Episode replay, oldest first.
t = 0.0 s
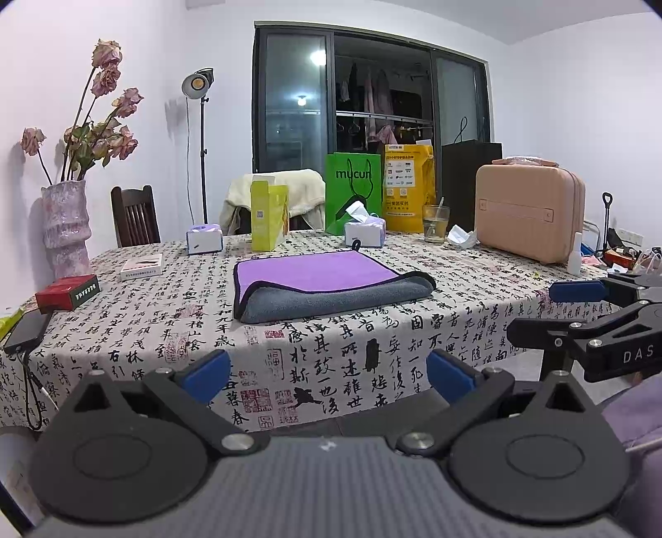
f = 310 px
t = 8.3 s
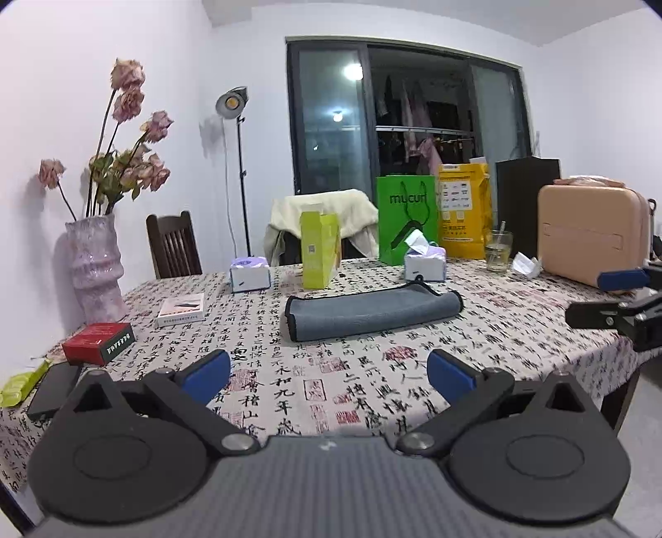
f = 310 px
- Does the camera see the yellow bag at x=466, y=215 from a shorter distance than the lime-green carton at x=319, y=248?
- no
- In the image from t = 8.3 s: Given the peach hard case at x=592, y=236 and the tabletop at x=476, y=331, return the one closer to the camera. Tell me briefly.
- Looks like the tabletop.
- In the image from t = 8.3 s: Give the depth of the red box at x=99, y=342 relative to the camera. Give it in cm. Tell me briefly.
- The red box at x=99, y=342 sits about 38.8 cm away.
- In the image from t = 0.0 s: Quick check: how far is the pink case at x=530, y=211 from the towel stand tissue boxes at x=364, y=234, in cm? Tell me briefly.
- Roughly 43.8 cm in a straight line.
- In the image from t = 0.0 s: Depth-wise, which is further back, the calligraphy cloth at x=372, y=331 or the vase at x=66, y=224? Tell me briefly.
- Farther: the vase
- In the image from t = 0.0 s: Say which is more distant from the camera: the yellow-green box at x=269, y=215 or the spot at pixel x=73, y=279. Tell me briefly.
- The yellow-green box at x=269, y=215 is further.
